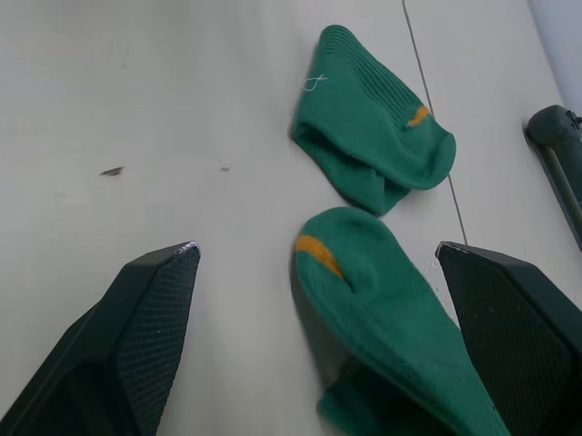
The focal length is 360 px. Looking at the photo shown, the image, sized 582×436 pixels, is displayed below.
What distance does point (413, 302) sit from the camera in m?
0.169

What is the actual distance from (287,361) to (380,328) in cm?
4.0

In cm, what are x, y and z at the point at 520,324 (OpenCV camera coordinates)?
(4.4, 2.1, 6.7)

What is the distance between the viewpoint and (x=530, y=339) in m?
0.065

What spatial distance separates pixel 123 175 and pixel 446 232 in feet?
0.685

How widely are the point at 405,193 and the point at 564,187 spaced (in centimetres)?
29.7

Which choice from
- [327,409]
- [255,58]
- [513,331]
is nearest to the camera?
[513,331]

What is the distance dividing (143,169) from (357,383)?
11.7 cm

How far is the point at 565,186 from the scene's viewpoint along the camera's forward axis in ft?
1.275

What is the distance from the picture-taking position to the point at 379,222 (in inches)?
7.16

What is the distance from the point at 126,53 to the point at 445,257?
13.7 cm

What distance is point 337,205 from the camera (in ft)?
0.615

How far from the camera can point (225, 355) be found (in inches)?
4.99

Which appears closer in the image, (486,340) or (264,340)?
(486,340)

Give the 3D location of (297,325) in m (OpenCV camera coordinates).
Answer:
(0.003, 0.046, 0.149)

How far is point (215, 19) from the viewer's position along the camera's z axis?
17.2cm

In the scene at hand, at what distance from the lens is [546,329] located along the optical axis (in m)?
0.061

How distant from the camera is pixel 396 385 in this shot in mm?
134

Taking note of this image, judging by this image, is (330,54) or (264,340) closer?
(264,340)

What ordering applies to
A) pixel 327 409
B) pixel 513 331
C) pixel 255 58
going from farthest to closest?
pixel 255 58 > pixel 327 409 > pixel 513 331

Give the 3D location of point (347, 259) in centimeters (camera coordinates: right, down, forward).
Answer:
(2.5, 1.9, 15.7)

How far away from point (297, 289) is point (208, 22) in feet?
0.434
